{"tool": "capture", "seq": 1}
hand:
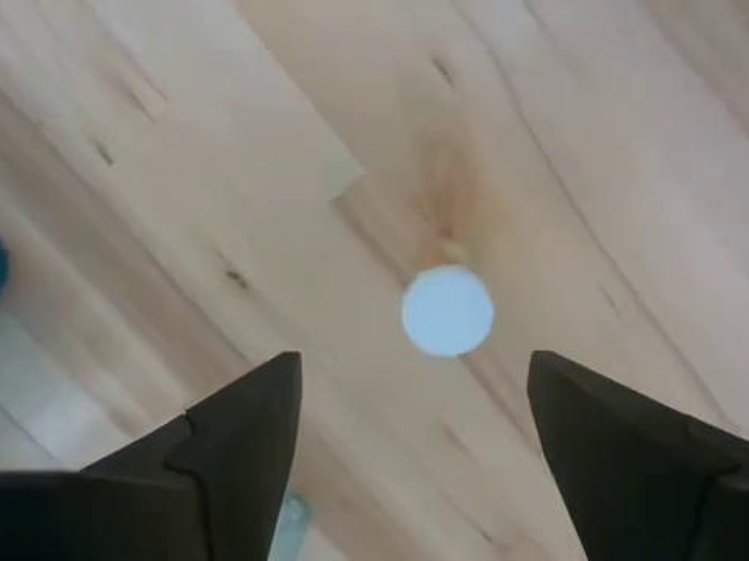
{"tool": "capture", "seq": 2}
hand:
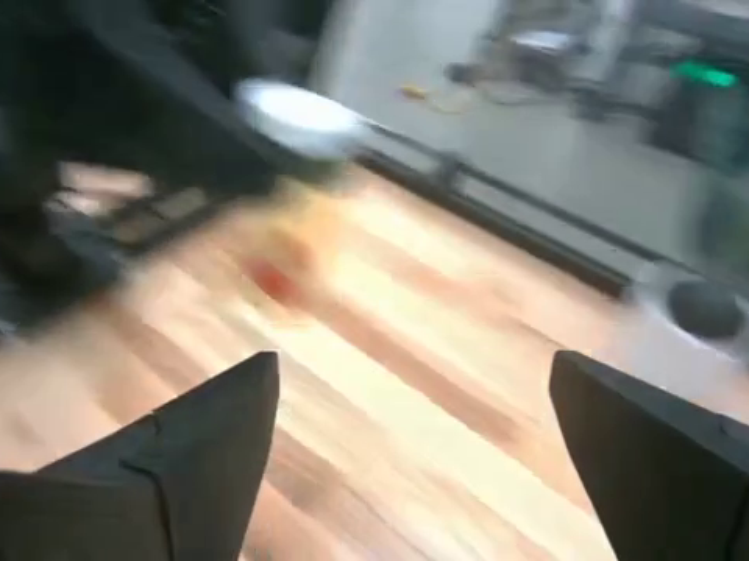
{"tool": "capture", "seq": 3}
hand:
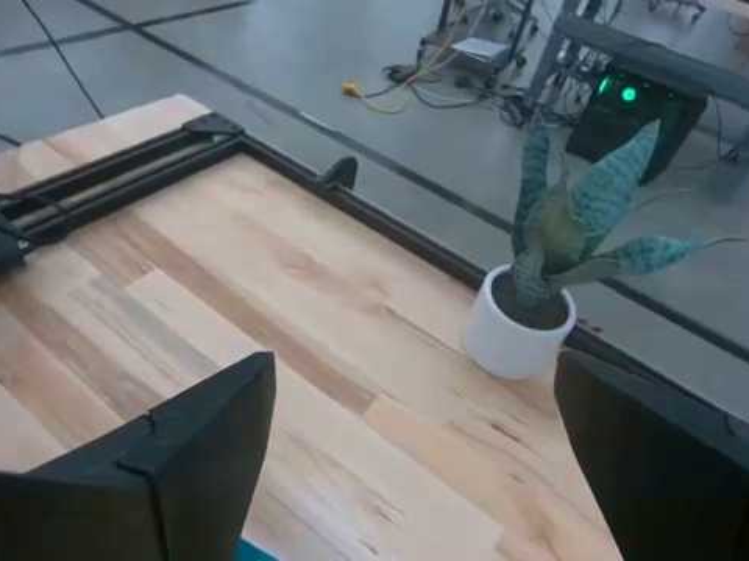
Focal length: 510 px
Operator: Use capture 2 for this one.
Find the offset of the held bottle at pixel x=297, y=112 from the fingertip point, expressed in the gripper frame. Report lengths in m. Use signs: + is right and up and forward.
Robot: [-0.030, +0.051, +0.049]
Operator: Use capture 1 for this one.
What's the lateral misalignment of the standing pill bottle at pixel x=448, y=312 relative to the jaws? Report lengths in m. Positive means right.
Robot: +0.012
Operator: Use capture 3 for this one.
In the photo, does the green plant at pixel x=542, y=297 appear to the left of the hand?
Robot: No
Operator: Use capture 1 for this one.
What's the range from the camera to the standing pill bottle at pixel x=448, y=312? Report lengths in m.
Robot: 0.144
